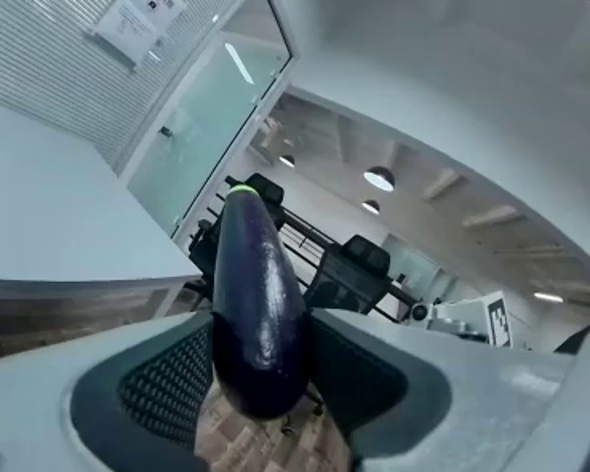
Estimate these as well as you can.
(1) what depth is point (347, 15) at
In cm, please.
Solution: Around 216.0 centimetres.
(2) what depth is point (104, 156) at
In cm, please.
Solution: Around 112.7 centimetres.
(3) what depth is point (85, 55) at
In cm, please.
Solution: Around 69.0 centimetres.
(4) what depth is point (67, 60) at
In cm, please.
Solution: Around 63.6 centimetres.
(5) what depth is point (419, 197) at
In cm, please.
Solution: Around 634.7 centimetres.
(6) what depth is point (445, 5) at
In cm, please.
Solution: Around 161.5 centimetres.
